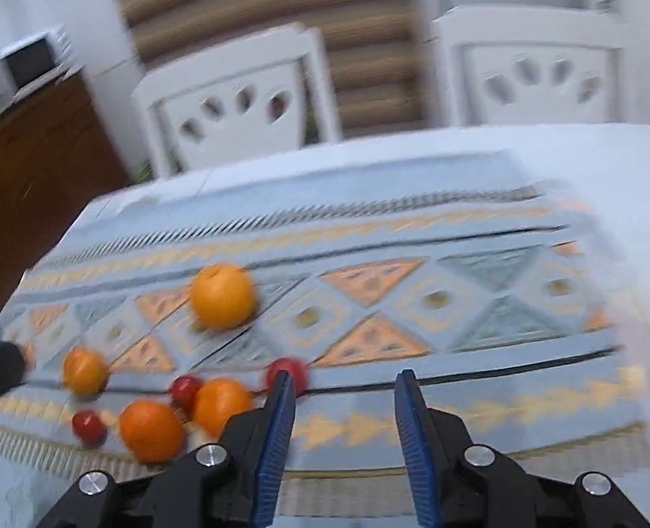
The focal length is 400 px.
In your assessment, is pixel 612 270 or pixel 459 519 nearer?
pixel 459 519

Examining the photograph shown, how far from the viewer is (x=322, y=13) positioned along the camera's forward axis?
4.799 feet

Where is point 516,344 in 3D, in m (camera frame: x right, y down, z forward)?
(0.132, 0.054, 0.247)

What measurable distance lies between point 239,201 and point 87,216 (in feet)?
1.165

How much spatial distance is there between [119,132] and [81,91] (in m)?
0.402

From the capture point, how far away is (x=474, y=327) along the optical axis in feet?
0.873

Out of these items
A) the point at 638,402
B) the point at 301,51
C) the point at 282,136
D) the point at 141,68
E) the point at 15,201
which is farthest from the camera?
the point at 141,68

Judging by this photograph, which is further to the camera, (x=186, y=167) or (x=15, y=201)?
(x=15, y=201)

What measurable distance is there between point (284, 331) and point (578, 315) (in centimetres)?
22.8

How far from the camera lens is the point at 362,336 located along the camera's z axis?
28.5 centimetres

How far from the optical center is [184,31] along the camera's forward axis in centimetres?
152.0

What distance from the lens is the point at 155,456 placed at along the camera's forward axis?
0.745ft

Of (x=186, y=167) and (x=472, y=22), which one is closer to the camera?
(x=472, y=22)

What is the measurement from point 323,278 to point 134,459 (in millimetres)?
214

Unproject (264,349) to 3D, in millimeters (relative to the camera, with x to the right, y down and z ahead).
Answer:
(-47, 66, 300)

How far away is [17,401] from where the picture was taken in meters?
0.310

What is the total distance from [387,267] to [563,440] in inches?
7.63

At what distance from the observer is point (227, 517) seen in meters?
0.063

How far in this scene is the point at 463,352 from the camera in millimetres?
254

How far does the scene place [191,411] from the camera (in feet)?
0.845

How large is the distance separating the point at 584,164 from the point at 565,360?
1.024 ft

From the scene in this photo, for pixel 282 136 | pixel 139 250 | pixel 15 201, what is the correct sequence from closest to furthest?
pixel 139 250, pixel 282 136, pixel 15 201

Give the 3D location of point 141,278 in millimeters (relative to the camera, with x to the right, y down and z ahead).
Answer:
(-201, 13, 401)
